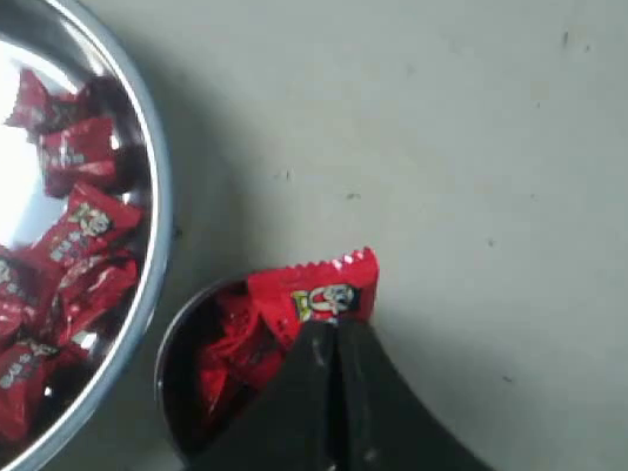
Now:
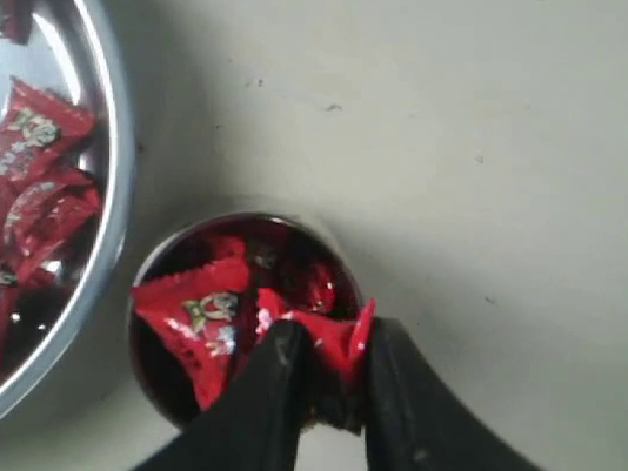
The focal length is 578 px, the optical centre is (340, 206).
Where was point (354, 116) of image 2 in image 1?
[367, 204]
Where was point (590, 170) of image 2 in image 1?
[593, 252]
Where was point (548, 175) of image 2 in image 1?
[553, 257]
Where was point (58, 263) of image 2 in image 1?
[94, 336]
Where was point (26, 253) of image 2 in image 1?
[69, 319]
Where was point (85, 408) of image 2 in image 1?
out of view
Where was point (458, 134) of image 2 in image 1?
[463, 219]
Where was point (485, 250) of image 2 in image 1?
[496, 329]
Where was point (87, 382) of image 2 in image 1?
[113, 458]
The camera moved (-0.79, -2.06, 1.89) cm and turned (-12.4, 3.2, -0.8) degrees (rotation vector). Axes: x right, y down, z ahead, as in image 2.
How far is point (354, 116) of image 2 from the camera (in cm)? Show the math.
Match in image 1: (367, 204)
Lens distortion: small
Corrected for the turn = (367, 204) rotated by (12.4, -3.2, 0.8) degrees = (336, 77)
Shift in y = 77 - 116 = -39 px
Pixels from centre = 77 - 206 = -129 px
Depth = (focal length * move down - pixels from centre * move ahead) / shift = (578 * (-2.06) - (-129) * 1.89) / (-39) = (-1190.68 - (-243.81)) / (-39) = -946.87 / (-39) = 24.3 cm
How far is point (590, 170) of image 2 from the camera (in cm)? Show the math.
Match in image 1: (593, 252)
Lens distortion: small
Corrected for the turn = (593, 252) rotated by (12.4, -3.2, 0.8) degrees = (557, 130)
Shift in y = 130 - 170 = -40 px
Pixels from centre = 130 - 206 = -76 px
Depth = (focal length * move down - pixels from centre * move ahead) / shift = (578 * (-2.06) - (-76) * 1.89) / (-40) = (-1190.68 - (-143.64)) / (-40) = -1047.04 / (-40) = 26.2 cm
